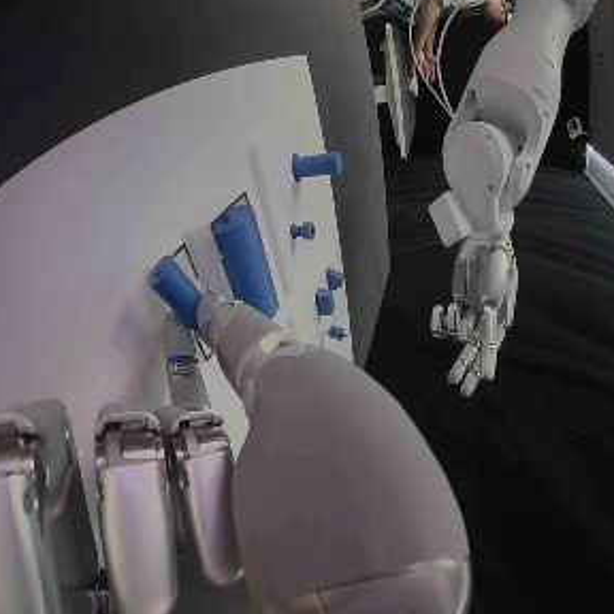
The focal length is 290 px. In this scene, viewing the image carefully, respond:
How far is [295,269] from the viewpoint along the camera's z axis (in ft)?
0.908

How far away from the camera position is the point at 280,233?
0.248 metres

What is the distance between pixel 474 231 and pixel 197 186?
1.049 ft

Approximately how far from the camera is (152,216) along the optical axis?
0.137m

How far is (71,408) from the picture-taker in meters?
0.094

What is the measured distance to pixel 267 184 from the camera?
230mm

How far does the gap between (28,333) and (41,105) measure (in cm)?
8.2

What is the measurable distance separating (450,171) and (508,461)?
80.0cm

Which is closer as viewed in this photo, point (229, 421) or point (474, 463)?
point (229, 421)

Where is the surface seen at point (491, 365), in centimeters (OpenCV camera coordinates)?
(22.5, 4.7, 31.2)

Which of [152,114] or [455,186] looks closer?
[152,114]

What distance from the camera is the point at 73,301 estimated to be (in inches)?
3.87

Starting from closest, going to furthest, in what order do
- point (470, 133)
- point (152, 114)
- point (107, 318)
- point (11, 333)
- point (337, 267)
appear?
point (11, 333)
point (107, 318)
point (152, 114)
point (470, 133)
point (337, 267)

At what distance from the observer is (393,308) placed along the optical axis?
1.257 metres

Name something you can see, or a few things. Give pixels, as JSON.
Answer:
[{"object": "small blue cylindrical peg", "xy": [175, 284]}]

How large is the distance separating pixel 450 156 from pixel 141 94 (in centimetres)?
31.8

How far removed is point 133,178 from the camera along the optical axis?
4.96 inches

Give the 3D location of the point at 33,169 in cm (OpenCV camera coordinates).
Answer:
(-10.8, -5.3, 8.0)
